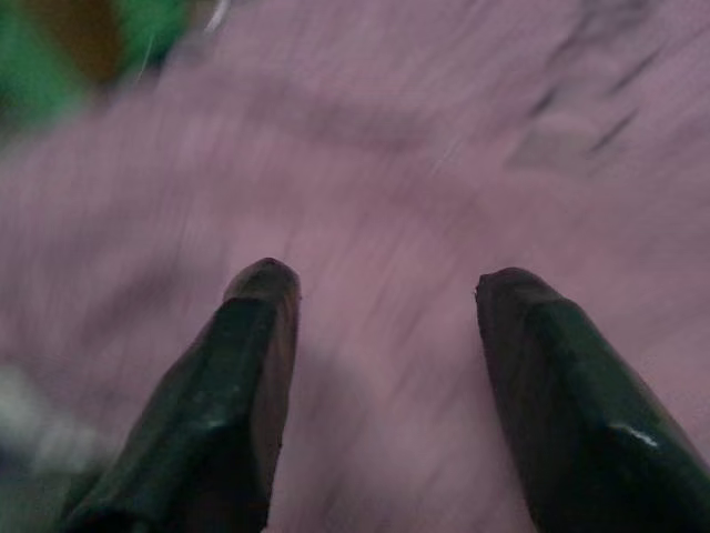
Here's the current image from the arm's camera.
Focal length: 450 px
I'm trying to figure out if the spot at (284, 284) or the spot at (587, 28) is closer to the camera. Which?
The spot at (284, 284)
Quick one: depth of the spot at (635, 142) (cm)?
~19.4 centimetres
Distance of the spot at (650, 181) from camera < 40 centimetres? (yes/no)
Yes
What's the distance to the spot at (602, 168) from the camera position (cm)?
~19.3 centimetres
How far back from the lens is the spot at (589, 107) (cm)?
~19.8 centimetres
Guess how far the spot at (296, 249) is from the lens. (in cm)
~15.8 centimetres
What's the 3D distance the spot at (296, 249) to the spot at (587, 28) (cm)?
~18.9 centimetres
